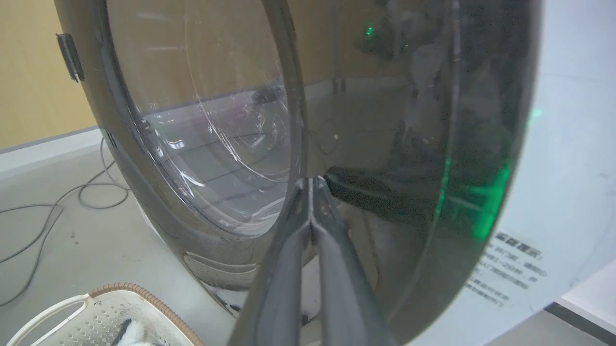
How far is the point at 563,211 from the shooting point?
99mm

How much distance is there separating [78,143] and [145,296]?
82.3 cm

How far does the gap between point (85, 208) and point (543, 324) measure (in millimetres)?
1300

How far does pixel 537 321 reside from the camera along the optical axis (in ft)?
1.891

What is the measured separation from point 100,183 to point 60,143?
0.255m

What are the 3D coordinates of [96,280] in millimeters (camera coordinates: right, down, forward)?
(-484, 250, 521)

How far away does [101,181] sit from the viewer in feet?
2.505

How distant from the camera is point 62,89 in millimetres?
749

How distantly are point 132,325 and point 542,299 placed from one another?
58.0cm

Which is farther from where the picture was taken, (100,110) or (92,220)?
(92,220)

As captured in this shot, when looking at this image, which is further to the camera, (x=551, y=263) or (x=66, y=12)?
(x=66, y=12)

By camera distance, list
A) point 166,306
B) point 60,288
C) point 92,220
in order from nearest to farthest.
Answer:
point 166,306
point 60,288
point 92,220

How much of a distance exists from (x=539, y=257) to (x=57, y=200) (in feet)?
3.400

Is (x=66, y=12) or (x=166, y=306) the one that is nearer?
(x=66, y=12)

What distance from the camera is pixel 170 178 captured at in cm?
33.0

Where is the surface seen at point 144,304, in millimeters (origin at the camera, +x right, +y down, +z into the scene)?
(-277, 226, 390)

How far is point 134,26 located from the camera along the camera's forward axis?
0.268m

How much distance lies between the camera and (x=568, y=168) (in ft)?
0.303

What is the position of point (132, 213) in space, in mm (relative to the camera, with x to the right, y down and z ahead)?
(-512, 122, 680)

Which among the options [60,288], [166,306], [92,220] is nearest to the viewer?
[166,306]

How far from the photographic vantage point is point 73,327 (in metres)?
0.347

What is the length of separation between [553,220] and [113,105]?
44.2 centimetres

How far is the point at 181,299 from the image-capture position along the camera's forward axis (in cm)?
51.8
